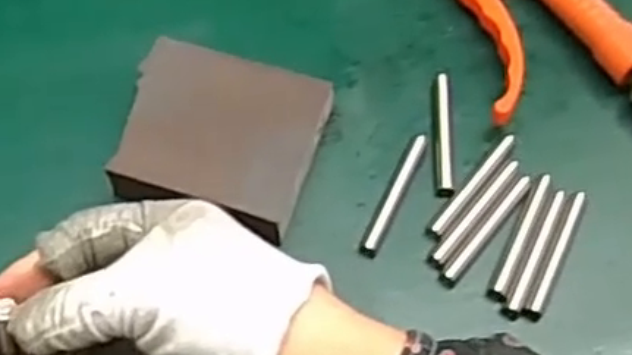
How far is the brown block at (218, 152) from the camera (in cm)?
38.5
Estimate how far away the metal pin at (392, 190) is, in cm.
38.4
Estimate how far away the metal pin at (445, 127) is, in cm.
39.6
